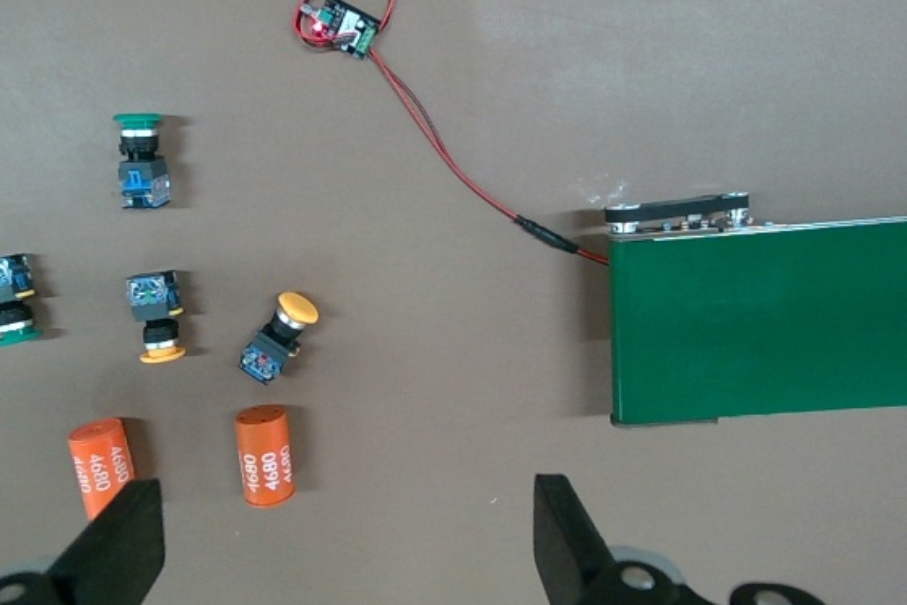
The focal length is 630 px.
If x were measured leftward from the right edge, which of the orange cylinder at <262, 428> and the image centre would have the higher x, the centre or the object? Answer: The object
Would turning the camera left swing it away from or toward the orange cylinder at <262, 428>? Answer: Toward
